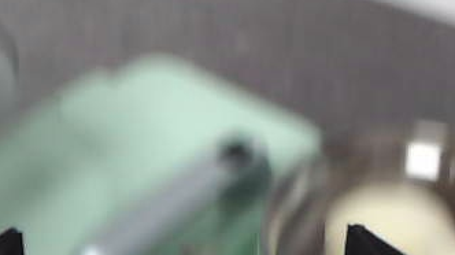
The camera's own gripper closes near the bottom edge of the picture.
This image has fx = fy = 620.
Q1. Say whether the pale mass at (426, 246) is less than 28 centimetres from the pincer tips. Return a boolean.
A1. True

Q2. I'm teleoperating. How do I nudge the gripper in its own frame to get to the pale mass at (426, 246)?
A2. Right: 10.4 centimetres, down: 8.4 centimetres and forward: 12.3 centimetres

